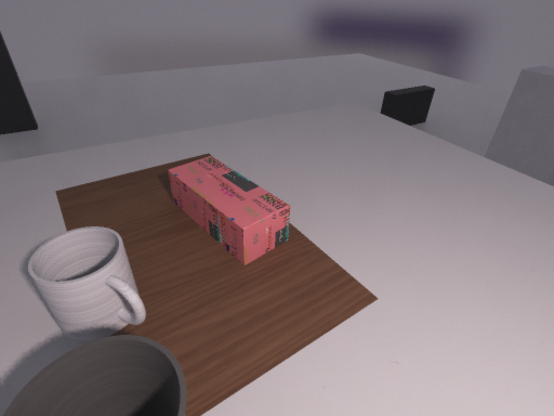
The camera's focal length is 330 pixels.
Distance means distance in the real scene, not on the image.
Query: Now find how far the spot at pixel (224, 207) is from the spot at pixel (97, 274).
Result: Approximately 0.17 meters.
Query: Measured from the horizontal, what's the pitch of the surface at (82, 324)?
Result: Approximately 90°.
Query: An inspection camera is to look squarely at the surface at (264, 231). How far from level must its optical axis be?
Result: Approximately 0°.
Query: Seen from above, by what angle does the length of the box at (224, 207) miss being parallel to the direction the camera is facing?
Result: Approximately 43°.
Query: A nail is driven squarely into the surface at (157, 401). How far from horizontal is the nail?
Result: Approximately 10°.
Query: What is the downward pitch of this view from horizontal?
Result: Approximately 35°.
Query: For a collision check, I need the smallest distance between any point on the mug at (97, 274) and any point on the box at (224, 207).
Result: Approximately 0.12 meters.
